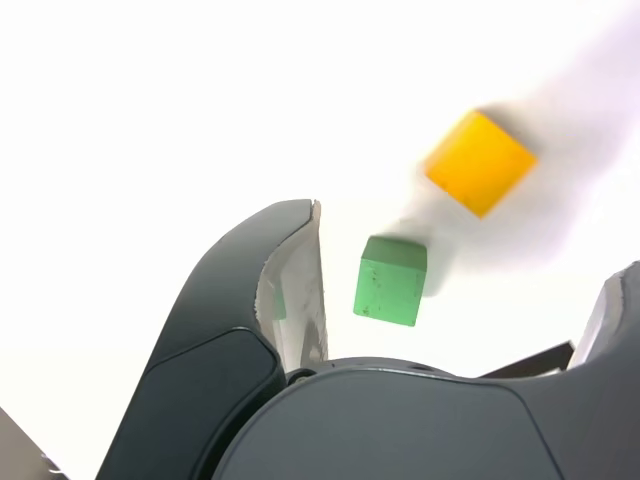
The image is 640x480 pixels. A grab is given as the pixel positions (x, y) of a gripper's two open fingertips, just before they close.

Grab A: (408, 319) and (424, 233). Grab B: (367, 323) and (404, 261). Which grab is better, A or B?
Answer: A

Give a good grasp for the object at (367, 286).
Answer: [[347, 265], [438, 281]]

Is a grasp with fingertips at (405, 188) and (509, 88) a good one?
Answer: Yes

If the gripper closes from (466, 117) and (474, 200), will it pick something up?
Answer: No

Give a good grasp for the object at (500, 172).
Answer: [[431, 126], [515, 192]]

